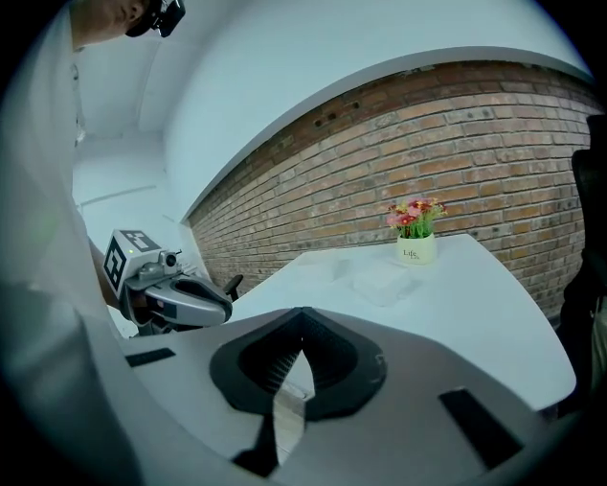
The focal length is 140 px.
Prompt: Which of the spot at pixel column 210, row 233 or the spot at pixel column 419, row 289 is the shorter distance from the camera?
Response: The spot at pixel column 419, row 289

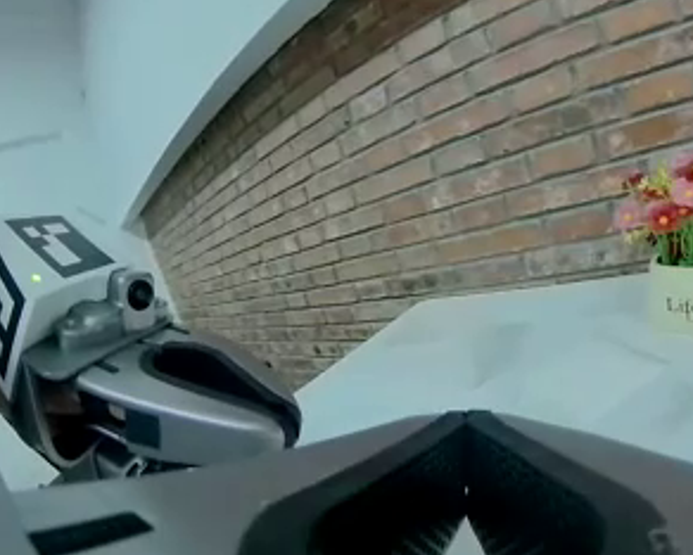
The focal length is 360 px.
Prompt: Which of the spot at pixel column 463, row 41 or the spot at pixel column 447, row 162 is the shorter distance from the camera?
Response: The spot at pixel column 463, row 41

